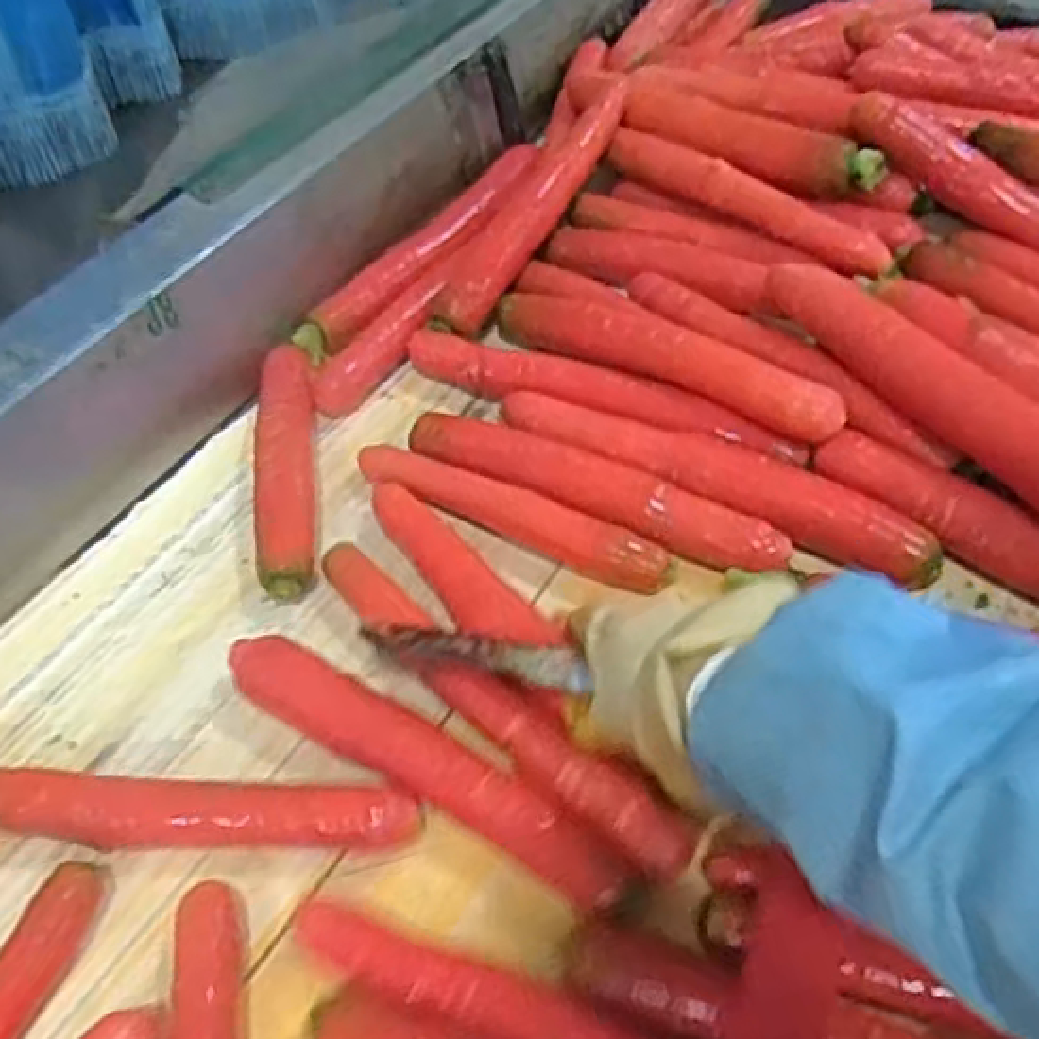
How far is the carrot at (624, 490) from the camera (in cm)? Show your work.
Edge pixels: (418, 420), (787, 563)
Physical size ≈ 22.9 cm
Size in the image = √((787 - 418)² + (563 - 420)²) = 396 px
Focal length ≈ 1060 px
Depth = focal length · physical size / size in the image = 1060 · 22.9 / 396 = 61.3 cm
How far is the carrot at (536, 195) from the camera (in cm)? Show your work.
Edge pixels: (625, 80), (446, 327)
Physical size ≈ 21.9 cm
Size in the image = √((625 - 446)² + (327 - 80)²) = 305 px
Depth = focal length · physical size / size in the image = 1060 · 21.9 / 305 = 76.1 cm
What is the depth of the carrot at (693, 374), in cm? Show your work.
Edge pixels: (503, 299), (845, 423)
Physical size ≈ 22.5 cm
Size in the image = √((845 - 503)² + (423 - 299)²) = 364 px
Depth = focal length · physical size / size in the image = 1060 · 22.5 / 364 = 65.5 cm
